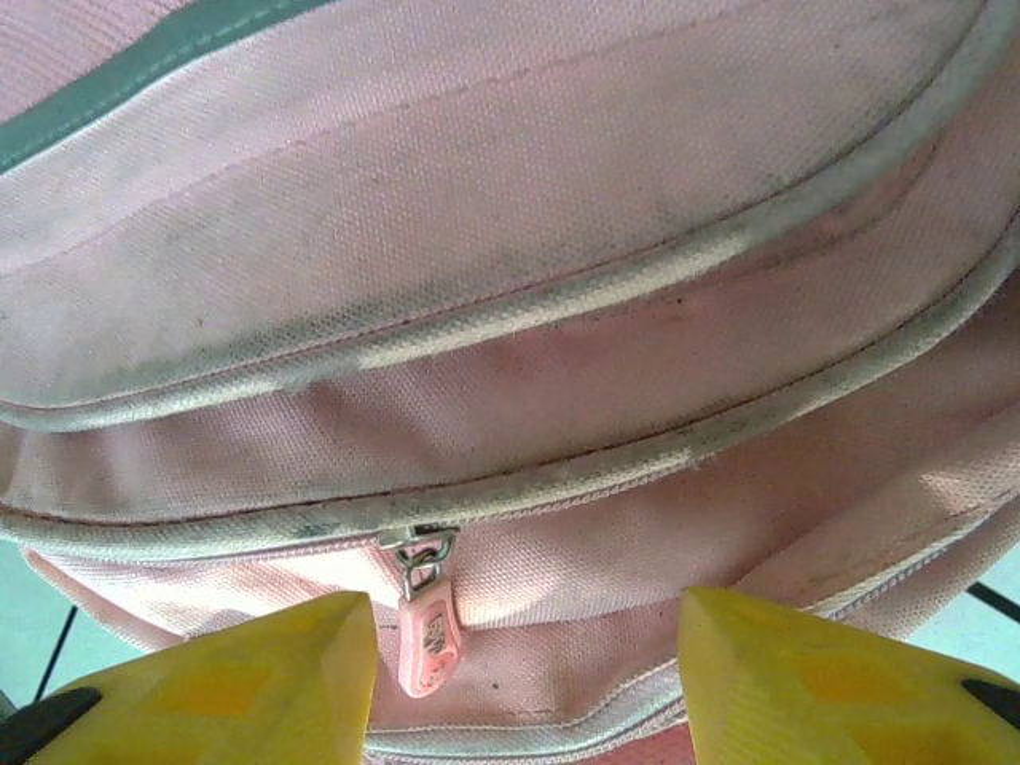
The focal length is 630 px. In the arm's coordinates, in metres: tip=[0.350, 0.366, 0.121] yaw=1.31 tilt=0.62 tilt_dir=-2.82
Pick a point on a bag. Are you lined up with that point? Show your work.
Bag: pixel (515, 319)
Going straight down, the gripper lands at: (559, 590)
Offset right in the image ≈ 0.003 m
Offset up in the image ≈ 0.043 m
Image right, in the arm's axes = (cos(yaw), sin(yaw)) = (cos(1.31), sin(1.31)) = (0.258, 0.966)
Image up, in the arm's axes = (-sin(yaw), cos(yaw)) = (-0.966, 0.258)
Move = offset right · image right + offset up · image up = 0.003 · (0.258, 0.966) + 0.043 · (-0.966, 0.258) = (-0.041, 0.014) m
Target = tip + move = (0.350, 0.366) + (-0.041, 0.014) = (0.309, 0.380) m
Distance to move = √((-0.041)² + 0.014²) = 0.043 m
Lined up (within 0.02 m)? 0.043 ≥ 0.02, so no
